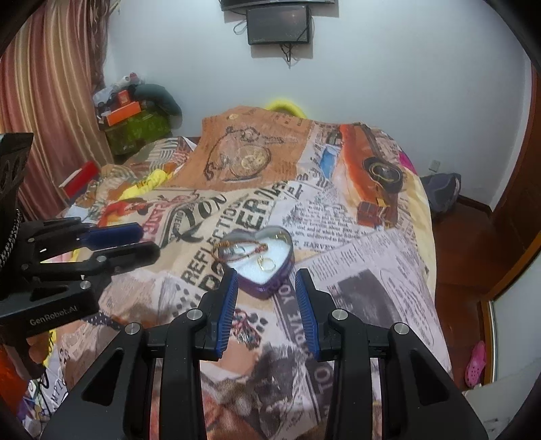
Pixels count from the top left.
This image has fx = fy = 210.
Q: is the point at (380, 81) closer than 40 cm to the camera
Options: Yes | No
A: No
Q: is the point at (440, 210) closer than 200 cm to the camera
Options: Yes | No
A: Yes
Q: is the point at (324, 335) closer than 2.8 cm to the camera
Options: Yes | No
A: No
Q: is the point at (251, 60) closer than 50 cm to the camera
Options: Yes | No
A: No
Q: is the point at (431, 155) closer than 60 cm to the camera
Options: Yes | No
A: No
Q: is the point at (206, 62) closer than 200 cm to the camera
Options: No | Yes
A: Yes
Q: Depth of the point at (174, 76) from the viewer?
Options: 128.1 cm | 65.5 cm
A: 128.1 cm
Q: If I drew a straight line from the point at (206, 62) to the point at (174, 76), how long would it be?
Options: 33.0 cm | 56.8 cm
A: 33.0 cm
